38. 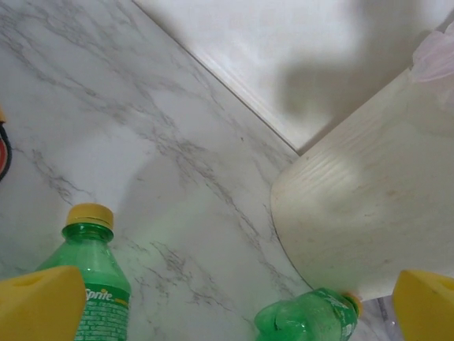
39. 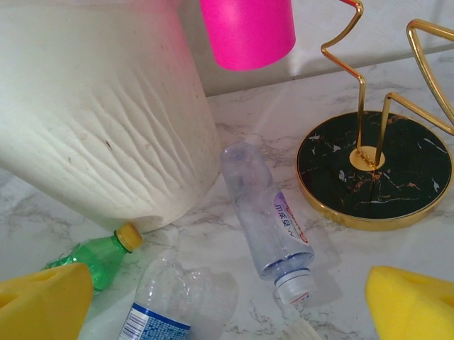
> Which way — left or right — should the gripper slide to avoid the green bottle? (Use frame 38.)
Left
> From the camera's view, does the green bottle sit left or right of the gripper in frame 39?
Left
